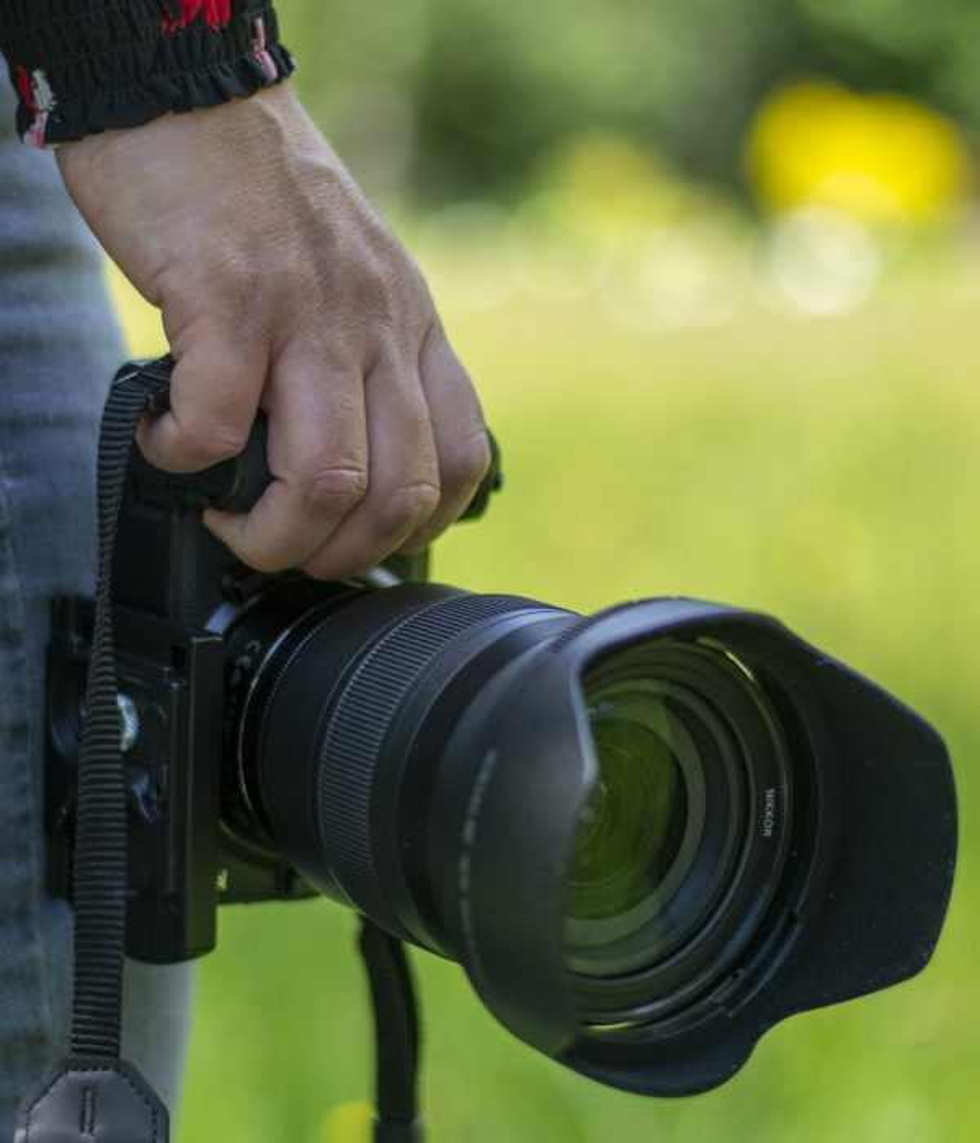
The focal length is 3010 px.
Could you work out the distance between the black nylon strap at (106, 761) and the front lens element at (662, 818)? Reply in plain English. -> I get 118 millimetres.
Could you work out the distance between the spot at pixel (405, 431) and the camera body at (183, 699)? Reply in plain English. -> I get 79 millimetres.
Could you work out the distance between the spot at pixel (830, 938) and the lens zoom ring at (373, 729)? Reply in plain English. -> I get 107 millimetres.
Could you work out the distance between the spot at pixel (360, 364) and the spot at pixel (93, 41)? Reply in plain English. -> I get 86 millimetres.
The black nylon strap at (106, 761) — depth? Reply in plain English. -> Somewhere near 624 millimetres.
300 millimetres — is the lens zoom ring at (373, 729) closer than that to the camera? -> nope
Please report the distance between the lens and the front lens element at (662, 818). Reply in plain English. -> Somewhere near 641 millimetres.
the spot at pixel (830, 938) further than 980 millimetres from cam -> nope
